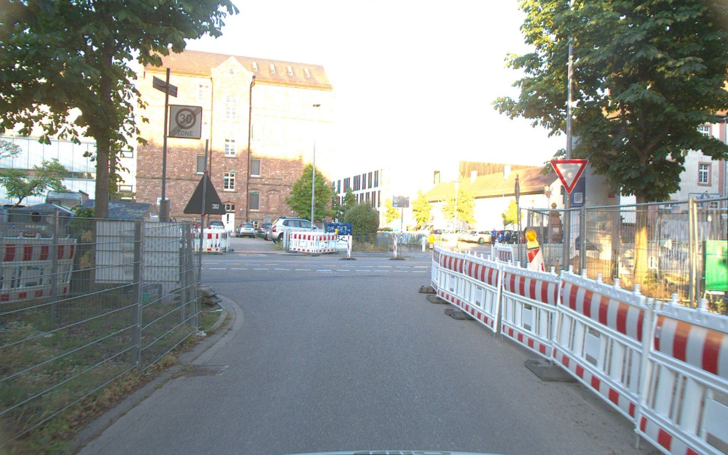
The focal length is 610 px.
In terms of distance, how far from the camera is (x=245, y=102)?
232 ft

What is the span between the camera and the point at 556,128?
51.4 ft

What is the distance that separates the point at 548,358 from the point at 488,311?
2.36m

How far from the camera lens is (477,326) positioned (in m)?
10.6

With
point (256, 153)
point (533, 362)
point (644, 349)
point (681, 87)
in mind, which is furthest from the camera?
point (256, 153)

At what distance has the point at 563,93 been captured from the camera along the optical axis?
16.3 meters

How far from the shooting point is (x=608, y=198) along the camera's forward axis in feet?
52.3

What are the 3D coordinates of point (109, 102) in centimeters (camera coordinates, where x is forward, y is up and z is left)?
(985, 186, 419)

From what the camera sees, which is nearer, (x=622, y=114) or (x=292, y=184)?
(x=622, y=114)

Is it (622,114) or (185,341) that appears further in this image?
(622,114)

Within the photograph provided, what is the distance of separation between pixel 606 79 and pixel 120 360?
42.0 feet

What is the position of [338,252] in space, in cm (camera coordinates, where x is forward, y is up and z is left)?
(3638, -164, 191)

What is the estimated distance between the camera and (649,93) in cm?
1214

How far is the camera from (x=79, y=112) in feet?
30.2

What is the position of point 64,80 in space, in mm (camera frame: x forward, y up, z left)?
(8272, 1838, 4131)

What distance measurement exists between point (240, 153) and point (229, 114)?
14.8 ft

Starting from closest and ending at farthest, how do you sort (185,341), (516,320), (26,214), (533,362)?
(533,362) < (185,341) < (516,320) < (26,214)

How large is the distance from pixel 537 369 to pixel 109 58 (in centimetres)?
788

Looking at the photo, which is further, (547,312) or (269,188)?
(269,188)

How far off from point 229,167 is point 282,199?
7.11 m

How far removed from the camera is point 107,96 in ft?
32.2

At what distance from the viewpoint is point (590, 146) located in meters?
14.4

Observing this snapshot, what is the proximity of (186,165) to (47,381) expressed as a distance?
66.6 m
